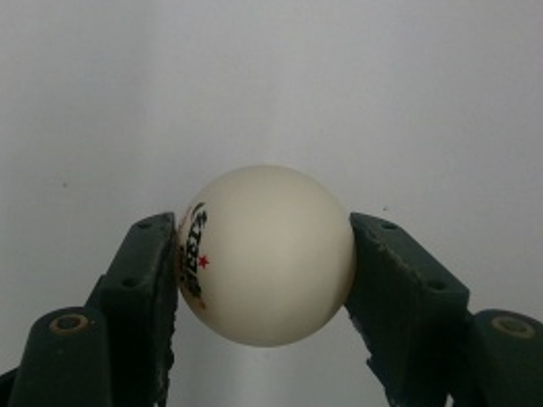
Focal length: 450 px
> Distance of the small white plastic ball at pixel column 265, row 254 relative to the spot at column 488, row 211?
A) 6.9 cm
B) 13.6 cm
B
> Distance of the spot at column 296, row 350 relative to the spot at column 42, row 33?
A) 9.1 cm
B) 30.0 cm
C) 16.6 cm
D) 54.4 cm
C
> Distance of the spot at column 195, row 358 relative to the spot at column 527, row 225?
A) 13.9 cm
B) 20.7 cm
A
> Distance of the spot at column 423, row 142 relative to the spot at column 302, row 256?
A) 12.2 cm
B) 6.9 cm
A
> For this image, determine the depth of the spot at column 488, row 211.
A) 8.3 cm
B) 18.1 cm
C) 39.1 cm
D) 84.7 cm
B
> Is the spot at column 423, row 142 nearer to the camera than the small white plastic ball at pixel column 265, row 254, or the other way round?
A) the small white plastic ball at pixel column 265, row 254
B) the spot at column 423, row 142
A
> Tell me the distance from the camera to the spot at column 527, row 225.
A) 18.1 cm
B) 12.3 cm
A
